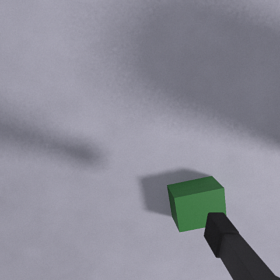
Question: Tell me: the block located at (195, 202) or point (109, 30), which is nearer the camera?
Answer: point (109, 30)

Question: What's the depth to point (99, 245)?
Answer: approximately 181 millimetres

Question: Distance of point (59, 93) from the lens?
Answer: approximately 143 millimetres

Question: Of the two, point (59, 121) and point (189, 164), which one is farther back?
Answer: point (189, 164)

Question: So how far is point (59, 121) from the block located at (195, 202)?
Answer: approximately 100 millimetres

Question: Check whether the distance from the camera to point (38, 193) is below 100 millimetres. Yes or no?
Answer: no

